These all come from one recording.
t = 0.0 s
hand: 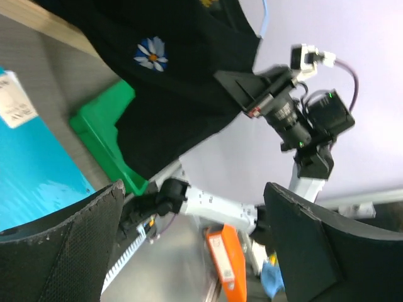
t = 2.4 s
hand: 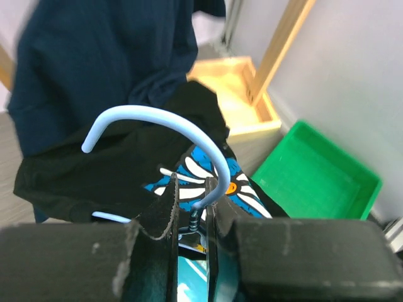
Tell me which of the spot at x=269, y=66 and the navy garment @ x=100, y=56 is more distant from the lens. The spot at x=269, y=66.
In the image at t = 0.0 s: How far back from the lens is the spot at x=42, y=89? 50.3 cm.
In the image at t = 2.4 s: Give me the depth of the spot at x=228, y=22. 79.1 cm.
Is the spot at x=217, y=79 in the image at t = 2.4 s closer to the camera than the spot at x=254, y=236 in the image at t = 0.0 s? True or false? False.
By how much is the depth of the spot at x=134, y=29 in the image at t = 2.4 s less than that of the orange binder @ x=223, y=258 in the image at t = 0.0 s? 56.6 cm.
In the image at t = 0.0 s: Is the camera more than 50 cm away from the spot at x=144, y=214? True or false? True.
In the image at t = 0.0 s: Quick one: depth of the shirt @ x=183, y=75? 43.2 cm.
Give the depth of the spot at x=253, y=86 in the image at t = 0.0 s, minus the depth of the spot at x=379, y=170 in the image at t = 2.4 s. -18.5 cm.
